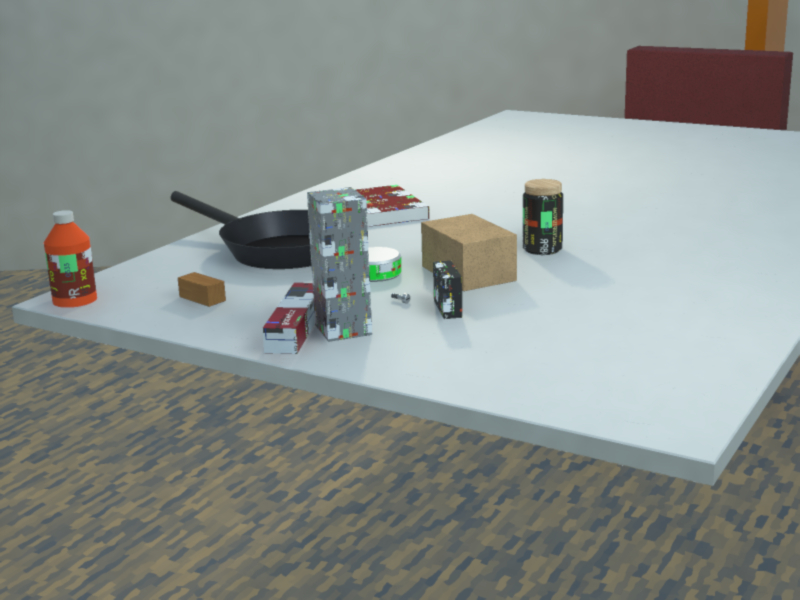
When the spot at pixel (272, 212) and the block located at (201, 289) are compared by camera distance, the farther is the spot at pixel (272, 212).
distance from the box located at (447, 289) to the bottle located at (69, 263) is roughly 1.9 feet
Weighing the jar located at (542, 217) against the spot at pixel (305, 334) for camera distance, the nearer is the spot at pixel (305, 334).
In this image, the depth of the bottle located at (69, 263) is roughly 5.7 feet.
The range from the camera to the box located at (447, 289) is 5.4 feet.
The jar located at (542, 217) and the block located at (201, 289) sit about 1.9 feet from each other.
Relative to the camera, the spot at pixel (294, 257) sits at a depth of 6.2 feet.
